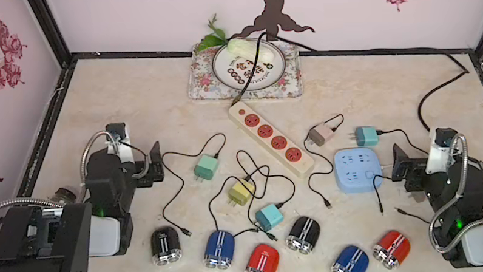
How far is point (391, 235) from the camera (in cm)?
88.4
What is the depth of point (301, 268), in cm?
86.3
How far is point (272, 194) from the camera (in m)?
0.964
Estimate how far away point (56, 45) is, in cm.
119.0
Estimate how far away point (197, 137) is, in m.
1.055
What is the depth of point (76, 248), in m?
0.491
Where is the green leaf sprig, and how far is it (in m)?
(218, 39), 1.211 m
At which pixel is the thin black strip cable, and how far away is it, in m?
(303, 50), 1.252 m
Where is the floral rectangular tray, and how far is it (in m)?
(203, 84), 1.159 m
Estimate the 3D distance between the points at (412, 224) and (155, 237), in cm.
52.9
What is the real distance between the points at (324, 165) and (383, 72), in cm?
34.2
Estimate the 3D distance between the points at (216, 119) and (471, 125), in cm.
62.7
